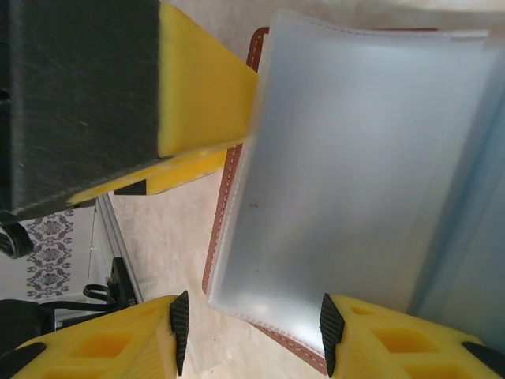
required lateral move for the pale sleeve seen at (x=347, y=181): right
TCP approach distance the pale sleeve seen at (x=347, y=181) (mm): 11
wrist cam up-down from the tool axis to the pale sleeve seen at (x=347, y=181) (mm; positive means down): -37
